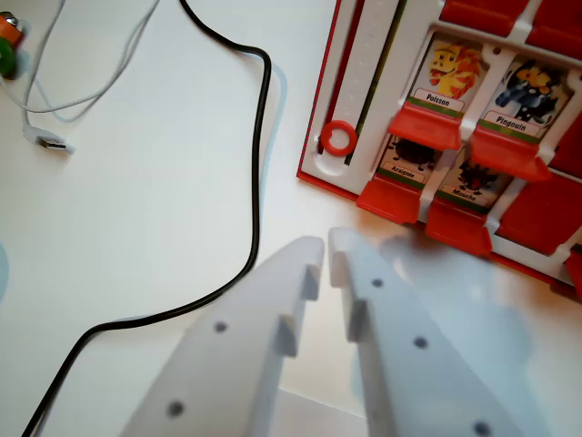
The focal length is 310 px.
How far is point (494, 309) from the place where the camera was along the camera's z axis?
161mm

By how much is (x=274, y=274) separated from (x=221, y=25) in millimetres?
216

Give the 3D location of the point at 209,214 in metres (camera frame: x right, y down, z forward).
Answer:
(-0.054, 0.003, 0.200)

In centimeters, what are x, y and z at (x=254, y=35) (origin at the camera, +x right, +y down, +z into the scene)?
(-2.8, -12.3, 22.3)

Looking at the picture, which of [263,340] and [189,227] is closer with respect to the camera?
[263,340]

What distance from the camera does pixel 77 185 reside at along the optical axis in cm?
22.4

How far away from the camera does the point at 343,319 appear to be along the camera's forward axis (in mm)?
173

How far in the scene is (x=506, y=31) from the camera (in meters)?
0.11

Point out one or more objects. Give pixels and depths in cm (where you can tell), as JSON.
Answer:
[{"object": "black cable", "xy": [257, 164]}, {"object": "fly card", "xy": [475, 178], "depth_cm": 15.0}, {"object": "white cable", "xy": [47, 137]}, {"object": "red ring", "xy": [340, 139]}, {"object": "spider card", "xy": [409, 155], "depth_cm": 15.9}, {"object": "white counter", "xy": [145, 237], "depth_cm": 20.4}]

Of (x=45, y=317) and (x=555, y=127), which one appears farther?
(x=45, y=317)

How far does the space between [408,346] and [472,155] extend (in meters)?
0.08

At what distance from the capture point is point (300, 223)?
0.19 metres

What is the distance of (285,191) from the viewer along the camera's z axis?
19.5 cm

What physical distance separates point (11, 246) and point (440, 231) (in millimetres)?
280

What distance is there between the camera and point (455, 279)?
0.17 metres

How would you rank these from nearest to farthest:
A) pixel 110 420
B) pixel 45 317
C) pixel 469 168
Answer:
1. pixel 469 168
2. pixel 110 420
3. pixel 45 317

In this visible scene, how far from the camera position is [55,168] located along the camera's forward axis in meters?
0.23

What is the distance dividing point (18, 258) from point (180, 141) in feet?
0.46
